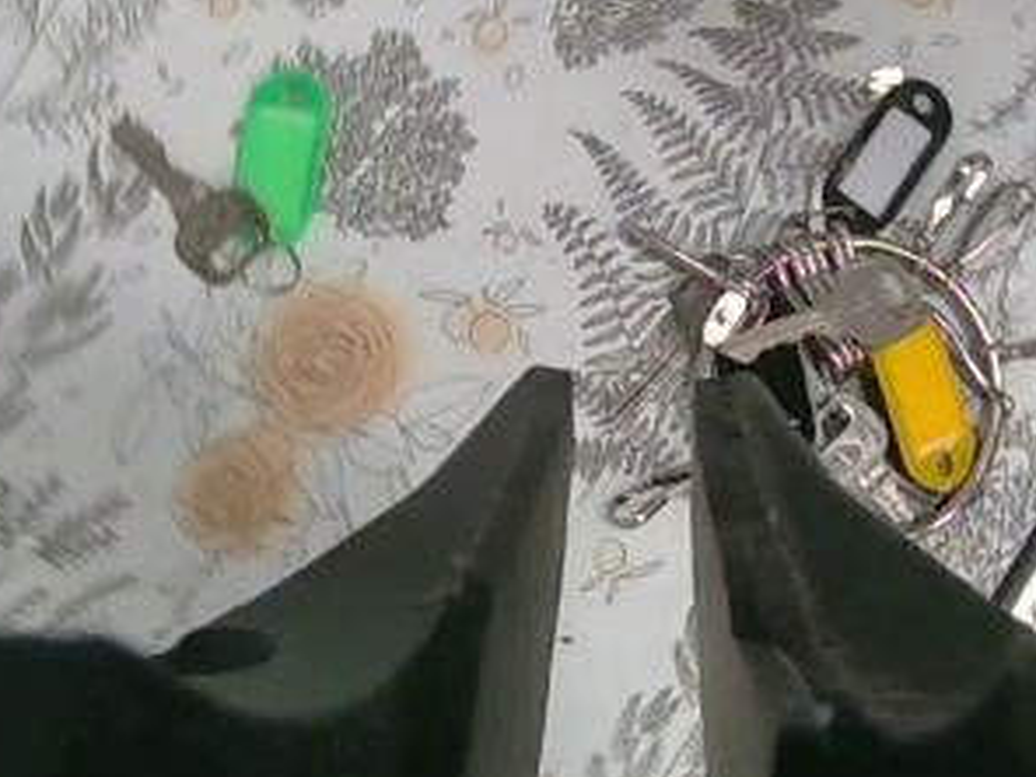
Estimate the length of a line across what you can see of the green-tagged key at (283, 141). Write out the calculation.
Physical size ≈ 3.9 cm
Edges: (268, 215), (299, 71)
Apparent size = √((299 - 268)² + (215 - 71)²) = 147 px
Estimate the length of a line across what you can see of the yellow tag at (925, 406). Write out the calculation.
Physical size ≈ 4.3 cm
Edges: (906, 339), (949, 490)
Apparent size = √((949 - 906)² + (490 - 339)²) = 157 px
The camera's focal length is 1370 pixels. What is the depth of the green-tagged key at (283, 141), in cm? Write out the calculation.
Distance from the camera = focal length × physical size / apparent size = 1370 × 3.9 / 147 = 36.3 cm
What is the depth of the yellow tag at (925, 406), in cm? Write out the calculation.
Distance from the camera = focal length × physical size / apparent size = 1370 × 4.3 / 157 = 37.5 cm
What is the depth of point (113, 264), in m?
0.354
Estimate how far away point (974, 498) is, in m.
0.365
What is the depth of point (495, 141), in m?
0.368
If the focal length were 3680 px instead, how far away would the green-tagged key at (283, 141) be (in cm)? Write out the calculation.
Distance from the camera = focal length × physical size / apparent size = 3680 × 3.9 / 147 = 97.6 cm
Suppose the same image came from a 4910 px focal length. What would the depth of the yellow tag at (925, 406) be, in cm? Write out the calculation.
Distance from the camera = focal length × physical size / apparent size = 4910 × 4.3 / 157 = 134.5 cm
